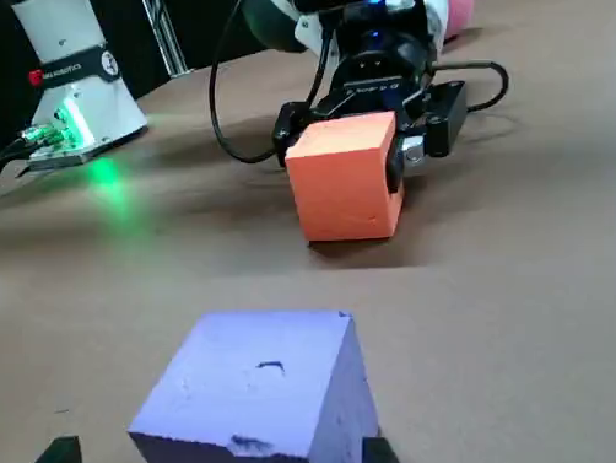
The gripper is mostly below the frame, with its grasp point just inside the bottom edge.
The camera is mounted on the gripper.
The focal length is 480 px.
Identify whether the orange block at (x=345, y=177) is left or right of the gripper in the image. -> Right
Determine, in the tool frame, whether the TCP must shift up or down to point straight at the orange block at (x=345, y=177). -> Up
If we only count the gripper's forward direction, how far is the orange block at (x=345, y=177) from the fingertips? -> About 0.150 metres
